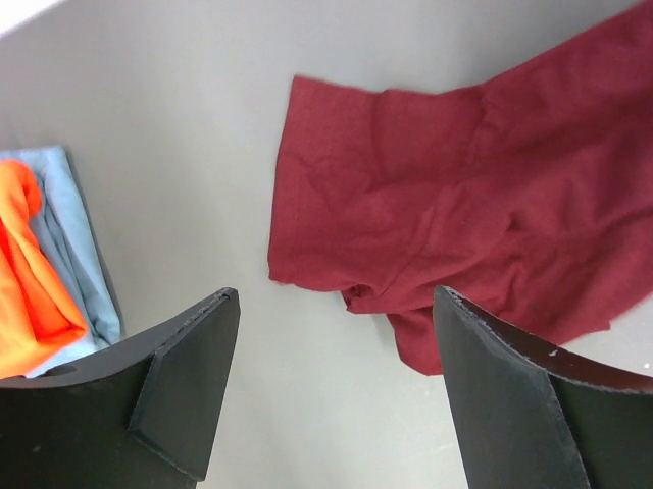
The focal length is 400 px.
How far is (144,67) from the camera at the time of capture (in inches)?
14.34

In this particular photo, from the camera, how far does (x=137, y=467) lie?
0.076 metres

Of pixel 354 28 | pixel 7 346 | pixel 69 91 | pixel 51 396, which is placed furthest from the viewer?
pixel 69 91

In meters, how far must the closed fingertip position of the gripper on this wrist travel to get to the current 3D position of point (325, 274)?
0.178

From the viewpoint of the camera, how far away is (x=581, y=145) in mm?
298

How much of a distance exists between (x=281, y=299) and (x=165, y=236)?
0.123 metres

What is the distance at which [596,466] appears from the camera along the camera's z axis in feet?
0.193

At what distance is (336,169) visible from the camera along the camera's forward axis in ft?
1.121

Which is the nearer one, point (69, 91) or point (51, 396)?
point (51, 396)

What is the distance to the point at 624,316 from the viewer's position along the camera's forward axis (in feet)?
1.063

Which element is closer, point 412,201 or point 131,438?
point 131,438

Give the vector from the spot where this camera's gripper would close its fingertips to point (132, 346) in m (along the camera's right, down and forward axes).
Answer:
(-0.046, 0.004, -0.060)

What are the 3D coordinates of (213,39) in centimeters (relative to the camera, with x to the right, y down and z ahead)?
(-10.6, -18.5, 35.4)

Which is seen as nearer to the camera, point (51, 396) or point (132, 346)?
point (51, 396)

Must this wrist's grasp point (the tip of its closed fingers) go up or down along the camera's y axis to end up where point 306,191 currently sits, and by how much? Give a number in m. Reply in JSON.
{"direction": "up", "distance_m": 0.066}

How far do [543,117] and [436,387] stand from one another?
0.788 feet

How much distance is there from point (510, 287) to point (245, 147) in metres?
0.254

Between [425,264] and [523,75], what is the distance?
16.8 centimetres

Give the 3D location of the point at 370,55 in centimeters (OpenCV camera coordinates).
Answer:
(3.3, -16.2, 33.7)

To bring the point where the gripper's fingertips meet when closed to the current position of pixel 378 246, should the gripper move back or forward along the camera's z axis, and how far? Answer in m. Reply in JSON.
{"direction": "forward", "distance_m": 0.175}

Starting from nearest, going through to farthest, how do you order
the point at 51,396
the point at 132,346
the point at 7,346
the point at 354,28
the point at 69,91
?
the point at 51,396
the point at 132,346
the point at 7,346
the point at 354,28
the point at 69,91

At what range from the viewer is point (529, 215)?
1.016 ft

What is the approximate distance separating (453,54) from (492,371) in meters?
0.309

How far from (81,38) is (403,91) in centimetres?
30.5

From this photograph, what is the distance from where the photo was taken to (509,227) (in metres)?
0.314

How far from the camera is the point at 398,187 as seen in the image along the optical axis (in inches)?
12.75

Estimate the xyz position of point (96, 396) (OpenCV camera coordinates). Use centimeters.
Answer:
(-3.7, 2.4, 6.2)
